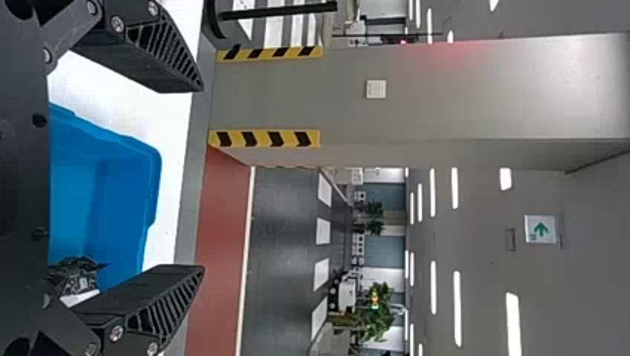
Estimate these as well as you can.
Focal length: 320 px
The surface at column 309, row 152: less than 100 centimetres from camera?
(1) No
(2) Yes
1
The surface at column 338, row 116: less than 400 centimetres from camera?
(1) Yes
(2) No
1
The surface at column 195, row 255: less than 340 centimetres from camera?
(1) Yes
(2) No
1
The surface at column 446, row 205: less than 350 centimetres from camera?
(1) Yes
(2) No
2
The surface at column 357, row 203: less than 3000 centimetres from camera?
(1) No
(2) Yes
2
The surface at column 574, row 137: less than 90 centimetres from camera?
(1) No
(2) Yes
1
